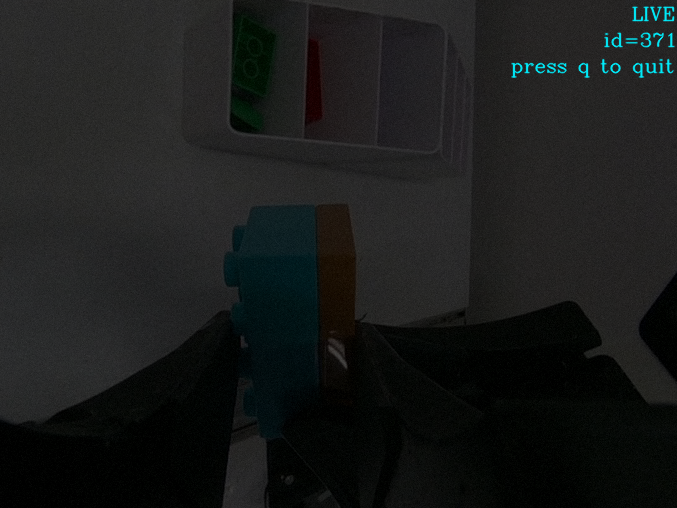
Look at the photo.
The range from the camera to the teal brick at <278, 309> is 13 centimeters.
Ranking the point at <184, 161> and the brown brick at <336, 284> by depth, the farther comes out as the point at <184, 161>.
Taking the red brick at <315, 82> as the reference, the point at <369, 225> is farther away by 14 centimeters.
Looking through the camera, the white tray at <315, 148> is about 38 centimeters away.
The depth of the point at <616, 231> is 59 centimeters.
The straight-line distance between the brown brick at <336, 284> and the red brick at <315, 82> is 30 centimeters.
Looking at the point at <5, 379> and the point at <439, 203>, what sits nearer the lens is the point at <5, 379>.
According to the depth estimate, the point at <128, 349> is 36 centimeters from the camera.
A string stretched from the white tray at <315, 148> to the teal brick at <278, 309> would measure 26 centimeters.
